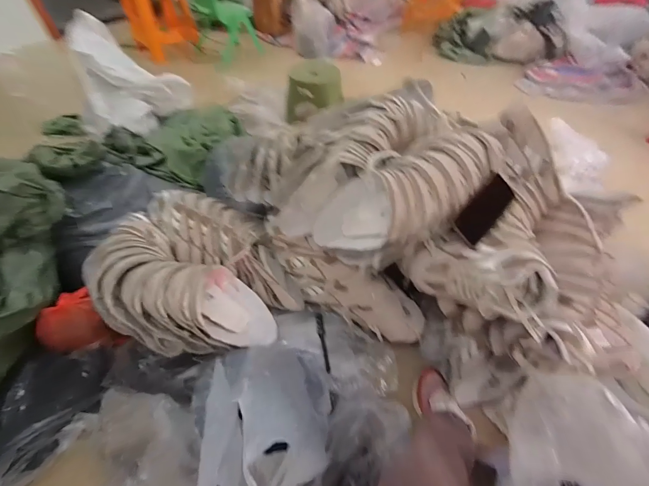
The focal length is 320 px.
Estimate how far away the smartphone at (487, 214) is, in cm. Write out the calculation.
Edge pixels: (508, 184), (460, 236)
Physical size parallel to the image plane ≈ 13.8 cm
Size in pixels = sqrt((508 - 460)^2 + (236 - 184)^2) = 71 px
Distance = focal length * physical size / size in pixels = 320 * 13.8 / 71 = 62.2 cm
